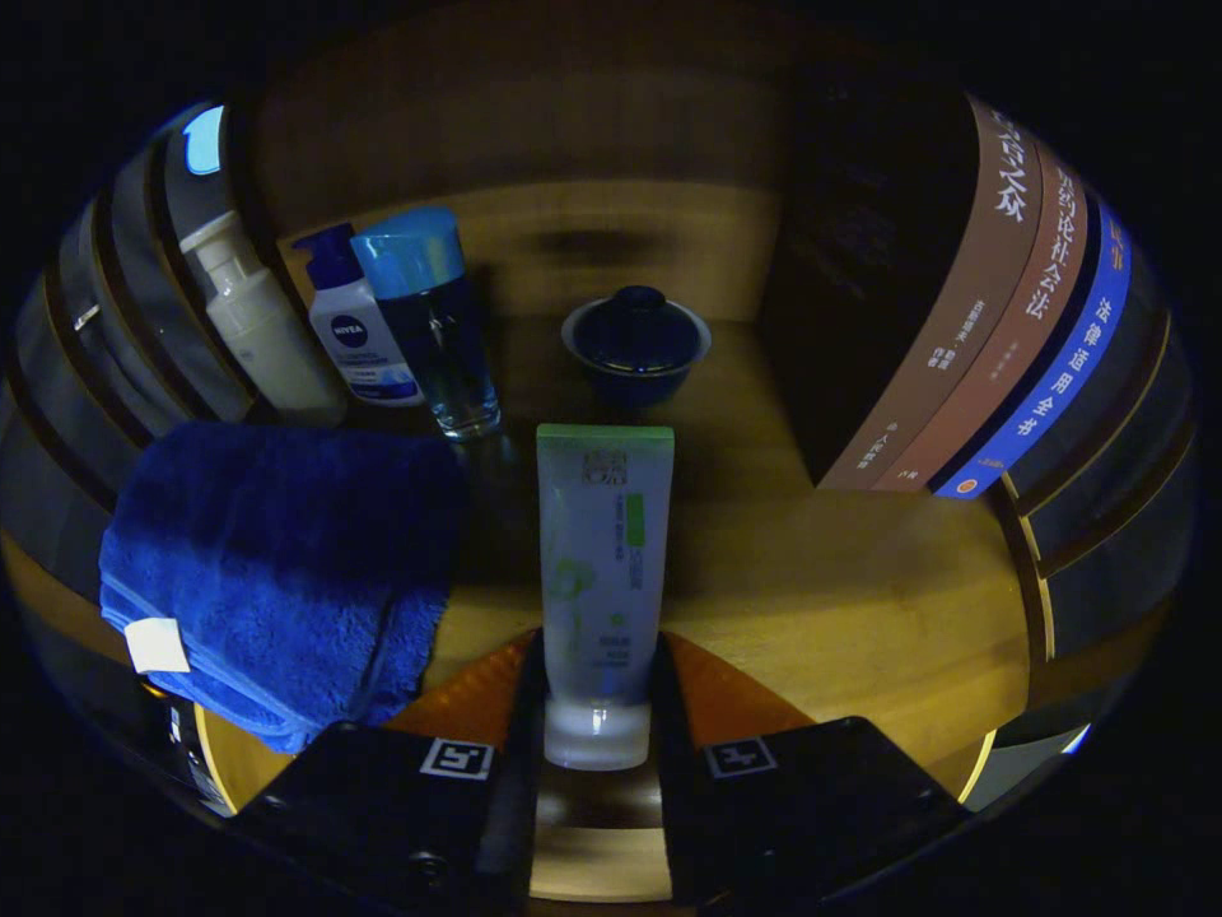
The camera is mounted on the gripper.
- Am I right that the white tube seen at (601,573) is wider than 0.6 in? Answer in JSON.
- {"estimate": true}
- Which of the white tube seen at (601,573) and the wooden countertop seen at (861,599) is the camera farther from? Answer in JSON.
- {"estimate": "wooden countertop"}
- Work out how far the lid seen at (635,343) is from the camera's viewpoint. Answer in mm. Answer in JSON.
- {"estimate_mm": 180}
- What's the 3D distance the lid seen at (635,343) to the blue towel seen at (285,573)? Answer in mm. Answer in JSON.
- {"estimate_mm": 177}
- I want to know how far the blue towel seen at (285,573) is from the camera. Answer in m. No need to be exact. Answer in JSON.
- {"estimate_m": 0.11}
